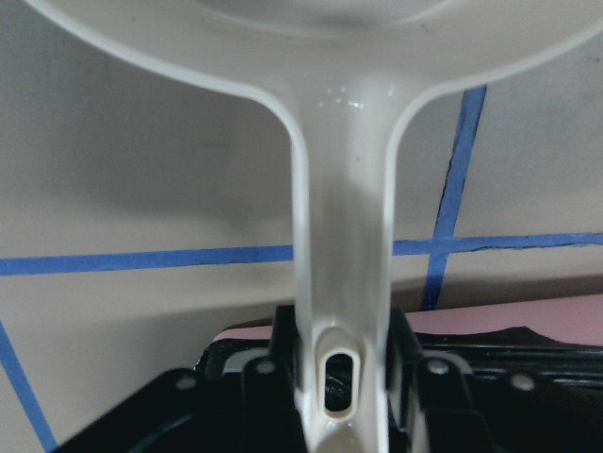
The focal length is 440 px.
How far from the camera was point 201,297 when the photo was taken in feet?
0.726

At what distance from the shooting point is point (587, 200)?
0.723ft

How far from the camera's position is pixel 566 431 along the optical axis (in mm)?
89

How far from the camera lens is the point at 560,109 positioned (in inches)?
7.76

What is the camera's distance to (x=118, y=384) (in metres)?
0.241

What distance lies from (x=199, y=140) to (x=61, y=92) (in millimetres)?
55

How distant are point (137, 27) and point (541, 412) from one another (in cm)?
14.8

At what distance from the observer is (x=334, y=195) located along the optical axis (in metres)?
0.147

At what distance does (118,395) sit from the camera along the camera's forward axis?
0.802 ft

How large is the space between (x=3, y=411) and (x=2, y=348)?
0.150ft

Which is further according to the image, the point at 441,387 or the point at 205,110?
the point at 205,110

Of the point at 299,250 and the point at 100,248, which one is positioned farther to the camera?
the point at 100,248

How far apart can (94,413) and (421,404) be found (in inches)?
8.84

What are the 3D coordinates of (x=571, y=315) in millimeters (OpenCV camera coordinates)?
(146, 50, 239)

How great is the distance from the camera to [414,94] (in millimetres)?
138

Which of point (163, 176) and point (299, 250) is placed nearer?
point (299, 250)

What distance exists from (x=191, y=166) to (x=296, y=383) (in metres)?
0.107

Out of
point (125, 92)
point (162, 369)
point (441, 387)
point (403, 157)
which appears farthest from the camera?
point (162, 369)

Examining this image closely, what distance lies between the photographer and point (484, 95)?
0.623 feet

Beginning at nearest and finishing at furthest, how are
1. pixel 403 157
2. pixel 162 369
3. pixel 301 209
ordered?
pixel 301 209
pixel 403 157
pixel 162 369

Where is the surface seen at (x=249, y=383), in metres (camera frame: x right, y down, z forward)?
(-0.013, 0.035, 0.098)

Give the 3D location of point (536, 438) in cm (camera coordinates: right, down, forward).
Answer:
(4.9, 4.5, 9.2)
